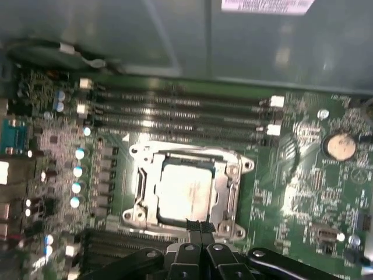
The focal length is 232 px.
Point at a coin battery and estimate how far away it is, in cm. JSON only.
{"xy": [341, 146], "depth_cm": 17.4}
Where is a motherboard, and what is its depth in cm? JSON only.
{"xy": [291, 193], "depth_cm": 18.4}
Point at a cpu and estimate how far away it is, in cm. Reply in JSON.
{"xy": [183, 193], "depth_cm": 18.5}
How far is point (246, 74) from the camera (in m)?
0.167
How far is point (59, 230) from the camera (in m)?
0.206
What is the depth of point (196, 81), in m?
0.190
